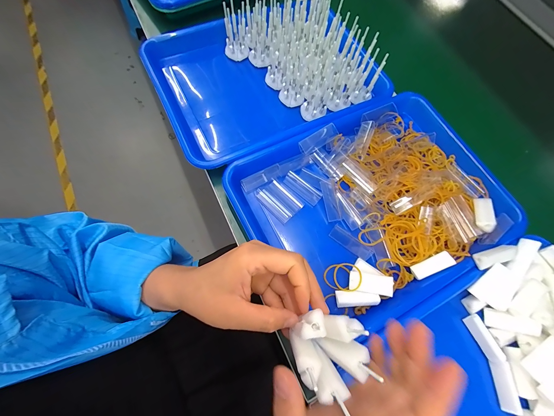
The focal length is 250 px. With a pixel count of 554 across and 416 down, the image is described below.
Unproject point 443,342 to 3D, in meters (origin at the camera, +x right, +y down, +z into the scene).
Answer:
(0.203, 0.164, 0.300)

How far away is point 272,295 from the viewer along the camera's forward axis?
0.23 m

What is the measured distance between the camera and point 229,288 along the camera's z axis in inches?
7.68

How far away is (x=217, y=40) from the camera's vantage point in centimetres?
40.9

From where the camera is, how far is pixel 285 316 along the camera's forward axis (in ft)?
0.66

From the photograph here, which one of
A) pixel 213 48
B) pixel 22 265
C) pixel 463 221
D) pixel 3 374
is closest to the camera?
pixel 3 374

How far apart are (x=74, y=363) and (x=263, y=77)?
16.37 inches

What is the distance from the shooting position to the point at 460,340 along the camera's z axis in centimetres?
29.0

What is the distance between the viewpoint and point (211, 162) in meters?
0.31

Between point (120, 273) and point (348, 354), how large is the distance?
0.22 meters

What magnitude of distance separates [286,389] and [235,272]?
8.4 centimetres

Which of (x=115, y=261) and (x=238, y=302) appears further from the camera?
(x=115, y=261)

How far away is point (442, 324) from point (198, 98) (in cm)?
45.8

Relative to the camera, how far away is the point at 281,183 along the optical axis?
0.33 m

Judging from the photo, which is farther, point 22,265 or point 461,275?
point 461,275

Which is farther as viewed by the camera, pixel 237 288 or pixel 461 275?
pixel 461 275

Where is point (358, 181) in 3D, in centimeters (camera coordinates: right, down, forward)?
(11.2, -3.6, 33.6)

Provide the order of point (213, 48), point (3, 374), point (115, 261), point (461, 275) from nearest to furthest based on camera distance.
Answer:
point (3, 374) → point (115, 261) → point (461, 275) → point (213, 48)

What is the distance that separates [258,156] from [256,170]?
20 mm

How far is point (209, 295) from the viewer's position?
197 mm

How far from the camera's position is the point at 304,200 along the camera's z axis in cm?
33.2

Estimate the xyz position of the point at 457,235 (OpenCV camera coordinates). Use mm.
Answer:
(227, 34, 308)

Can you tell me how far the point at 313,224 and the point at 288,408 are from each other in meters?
0.20
